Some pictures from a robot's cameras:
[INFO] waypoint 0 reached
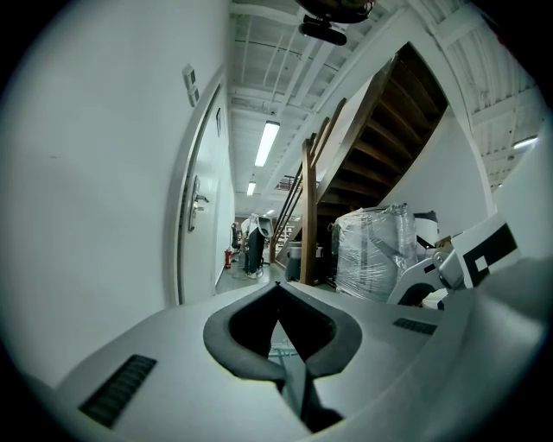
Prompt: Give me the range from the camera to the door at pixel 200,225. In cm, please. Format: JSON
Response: {"answer_cm": 121}

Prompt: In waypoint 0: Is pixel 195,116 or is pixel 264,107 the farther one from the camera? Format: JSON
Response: {"answer": "pixel 264,107"}

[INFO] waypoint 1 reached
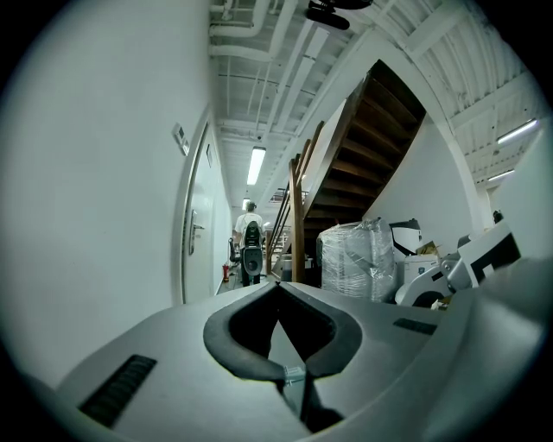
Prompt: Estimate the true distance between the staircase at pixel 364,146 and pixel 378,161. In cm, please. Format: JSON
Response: {"answer_cm": 38}

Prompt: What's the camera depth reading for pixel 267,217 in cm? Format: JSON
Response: {"answer_cm": 363}

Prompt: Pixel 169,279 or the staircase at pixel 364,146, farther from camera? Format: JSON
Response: {"answer": "staircase at pixel 364,146"}

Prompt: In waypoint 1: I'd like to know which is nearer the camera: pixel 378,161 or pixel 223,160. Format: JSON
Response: {"answer": "pixel 378,161"}

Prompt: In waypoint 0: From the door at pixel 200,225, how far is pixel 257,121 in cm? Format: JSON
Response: {"answer_cm": 213}

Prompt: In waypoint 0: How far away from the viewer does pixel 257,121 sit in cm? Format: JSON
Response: {"answer_cm": 208}

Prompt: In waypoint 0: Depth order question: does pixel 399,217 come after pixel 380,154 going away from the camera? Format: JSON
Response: {"answer": false}

